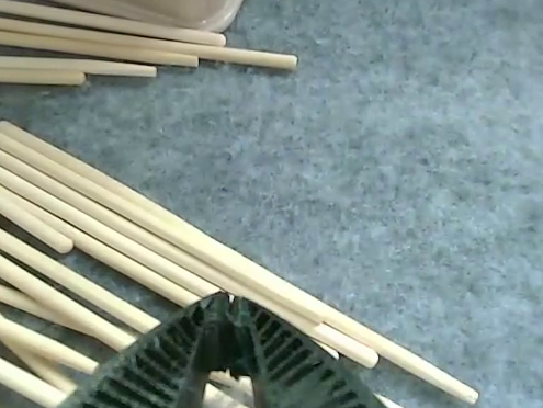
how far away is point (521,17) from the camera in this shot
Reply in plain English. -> Point (521,17) lies at roughly 22.7 cm from the camera.
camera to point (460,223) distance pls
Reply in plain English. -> The distance between the lens and point (460,223) is 18.2 cm.
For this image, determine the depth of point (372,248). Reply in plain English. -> The estimated depth of point (372,248) from the camera is 17.6 cm.
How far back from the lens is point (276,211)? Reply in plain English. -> The depth of point (276,211) is 18.0 cm.
